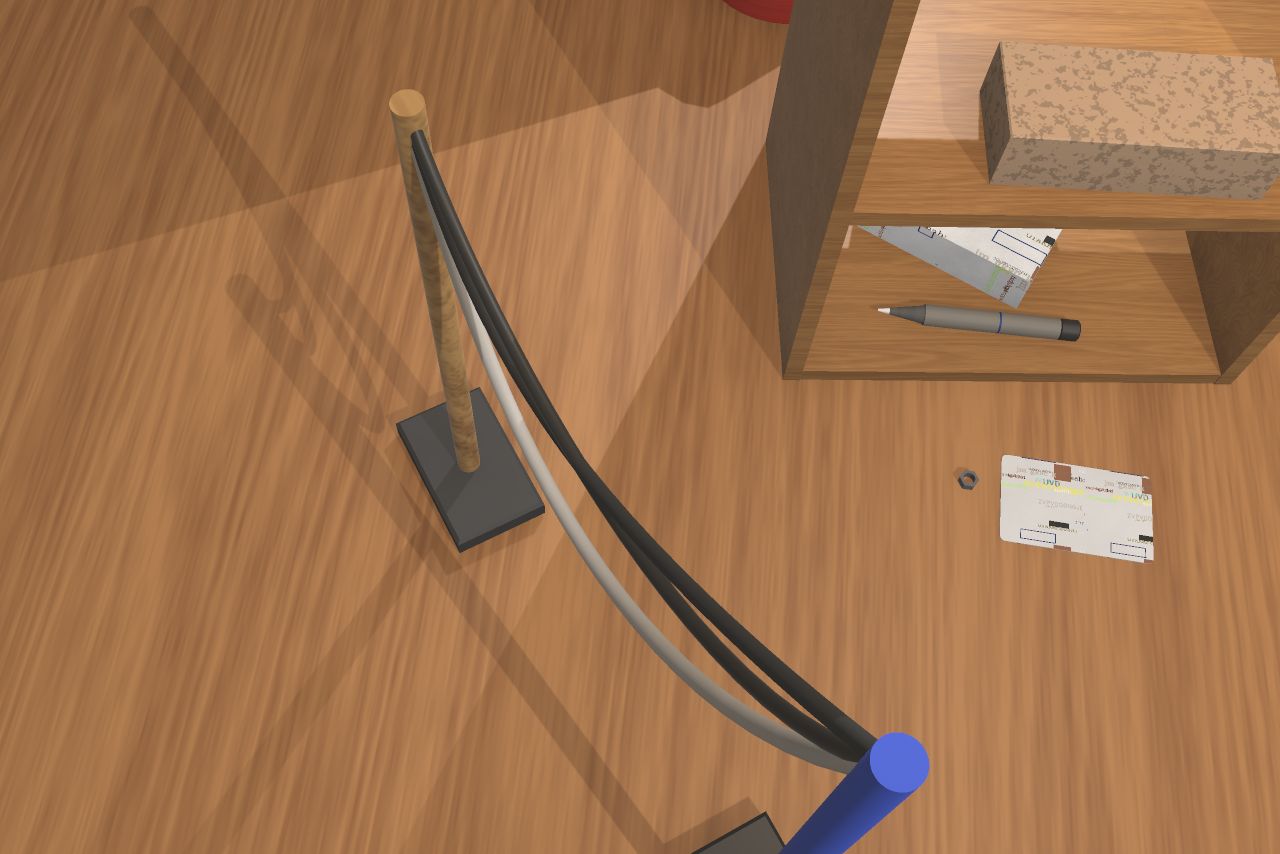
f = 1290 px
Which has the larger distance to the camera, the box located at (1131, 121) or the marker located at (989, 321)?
the marker
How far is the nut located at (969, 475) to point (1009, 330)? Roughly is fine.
93 millimeters
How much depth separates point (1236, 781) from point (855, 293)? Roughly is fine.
114 millimeters
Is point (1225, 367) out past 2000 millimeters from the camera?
no
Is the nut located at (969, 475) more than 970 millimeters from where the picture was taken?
no
